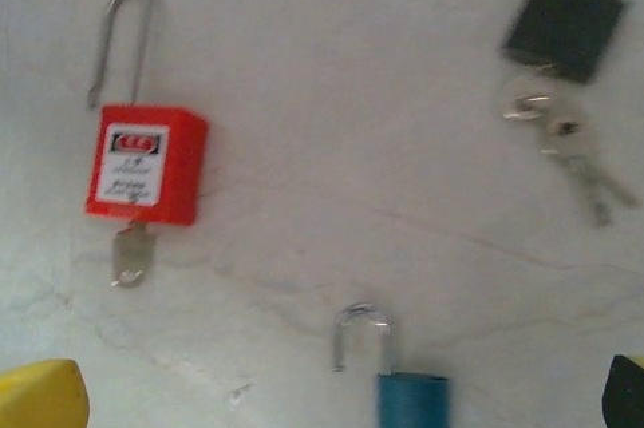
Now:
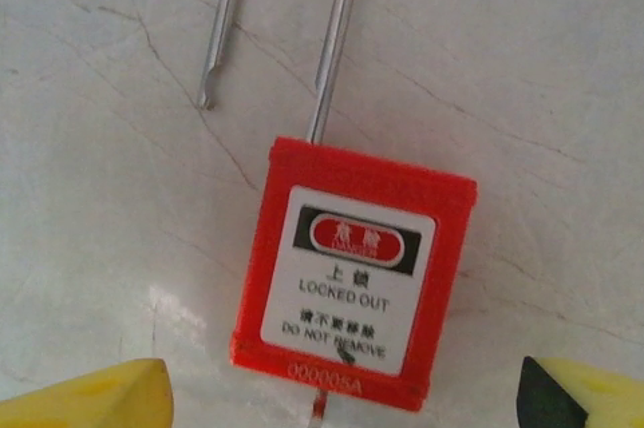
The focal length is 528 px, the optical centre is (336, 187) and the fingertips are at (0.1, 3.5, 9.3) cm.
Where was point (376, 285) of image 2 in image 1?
[144, 162]
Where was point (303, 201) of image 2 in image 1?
[114, 130]
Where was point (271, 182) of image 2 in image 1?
[101, 125]
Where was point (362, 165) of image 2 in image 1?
[137, 108]
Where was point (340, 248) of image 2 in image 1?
[129, 148]
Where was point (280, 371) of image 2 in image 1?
[105, 212]
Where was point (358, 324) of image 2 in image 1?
[137, 183]
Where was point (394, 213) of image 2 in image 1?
[151, 127]
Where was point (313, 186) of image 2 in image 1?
[118, 122]
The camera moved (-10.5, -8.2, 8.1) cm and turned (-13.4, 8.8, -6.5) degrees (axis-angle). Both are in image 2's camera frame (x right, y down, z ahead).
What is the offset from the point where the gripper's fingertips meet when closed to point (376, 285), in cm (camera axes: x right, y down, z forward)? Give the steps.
Same point in image 1: (144, 162)
Lens distortion: small
Without the rotation = (144, 162) rotated by (13.4, -8.8, 6.5) degrees = (46, -2)
Parallax in x = 46 - 376 = -330 px
Pixels from centre = 46 - 336 = -290 px
Depth = (focal length · move right - pixels from centre · move ahead) / parallax = (528 · (-10.5) - (-290) · 8.1) / (-330) = (-5544 - (-2349)) / (-330) = -3195 / (-330) = 9.7 cm
Right of the camera = (x - centre x) · depth / focal length = (376 - 336) · 9.7 / 528 = 0.7 cm
Down from the camera = (y - centre y) · depth / focal length = (285 - 187) · 9.7 / 528 = 1.8 cm
From the fingertips = (right, down, depth) - fingertips = (0.7, 1.8, 9.7) - (0.1, 3.5, 9.3) = (0.6, -1.7, 0.4) cm
Between the fingers? maybe
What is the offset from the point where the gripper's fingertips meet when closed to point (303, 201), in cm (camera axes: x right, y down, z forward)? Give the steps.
Same point in image 1: (114, 130)
Lens distortion: small
Without the rotation = (114, 130) rotated by (13.4, -8.8, 6.5) degrees = (9, -46)
Parallax in x = 9 - 303 = -294 px
Pixels from centre = 9 - 336 = -327 px
Depth = (focal length · move right - pixels from centre · move ahead) / parallax = (528 · (-10.5) - (-327) · 8.1) / (-294) = (-5544 - (-2648.7)) / (-294) = -2895.3 / (-294) = 9.8 cm
Right of the camera = (x - centre x) · depth / focal length = (303 - 336) · 9.8 / 528 = -0.6 cm
Down from the camera = (y - centre y) · depth / focal length = (201 - 187) · 9.8 / 528 = 0.3 cm
From the fingertips = (right, down, depth) - fingertips = (-0.6, 0.3, 9.8) - (0.1, 3.5, 9.3) = (-0.7, -3.2, 0.5) cm
Between the fingers? no
